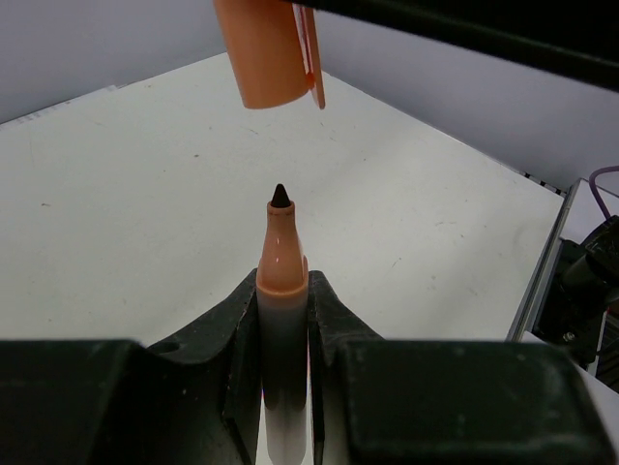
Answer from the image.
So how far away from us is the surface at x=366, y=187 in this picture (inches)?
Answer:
22.8 in
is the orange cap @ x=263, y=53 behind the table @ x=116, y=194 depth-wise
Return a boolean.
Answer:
false
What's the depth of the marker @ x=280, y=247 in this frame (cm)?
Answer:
9.7 cm
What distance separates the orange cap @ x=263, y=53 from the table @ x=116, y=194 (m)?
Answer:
0.483 m
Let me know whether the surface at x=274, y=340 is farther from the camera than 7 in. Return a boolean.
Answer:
false
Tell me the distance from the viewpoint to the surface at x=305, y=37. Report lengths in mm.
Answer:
70 mm
